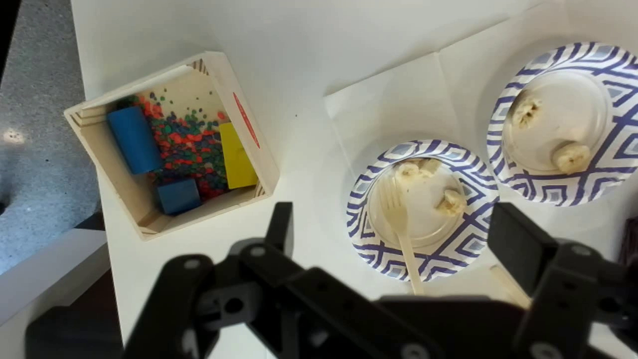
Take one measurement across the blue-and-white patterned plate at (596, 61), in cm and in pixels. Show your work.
Real span ≈ 14.6 cm
Opposite edges: (562, 46), (562, 206)
Span in the image = 206 - 46 = 160 px
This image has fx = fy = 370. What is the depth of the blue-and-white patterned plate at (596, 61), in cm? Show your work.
Distance = focal length · real span / span in the image = 370 · 14.6 / 160 = 33.8 cm
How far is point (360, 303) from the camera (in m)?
0.09
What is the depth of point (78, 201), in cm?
128.0
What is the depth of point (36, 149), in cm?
122.0
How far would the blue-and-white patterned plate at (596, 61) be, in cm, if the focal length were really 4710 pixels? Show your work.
Distance = focal length · real span / span in the image = 4710 · 14.6 / 160 = 429.8 cm
